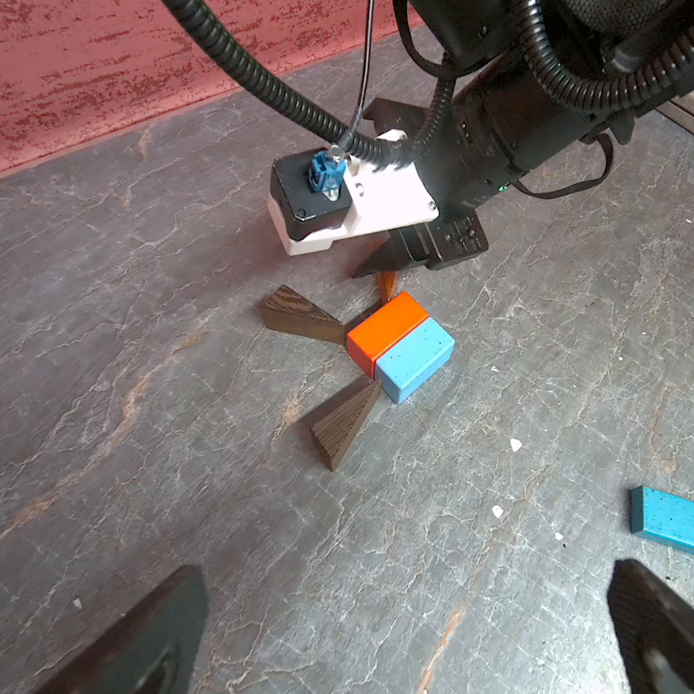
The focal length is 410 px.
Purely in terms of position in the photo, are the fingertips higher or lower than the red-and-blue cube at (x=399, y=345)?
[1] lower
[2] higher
1
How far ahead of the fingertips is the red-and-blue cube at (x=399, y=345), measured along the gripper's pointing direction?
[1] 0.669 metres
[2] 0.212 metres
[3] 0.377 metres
2
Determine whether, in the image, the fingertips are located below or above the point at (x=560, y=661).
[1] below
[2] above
2
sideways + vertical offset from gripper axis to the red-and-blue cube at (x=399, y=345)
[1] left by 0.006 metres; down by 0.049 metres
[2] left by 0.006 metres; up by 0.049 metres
1
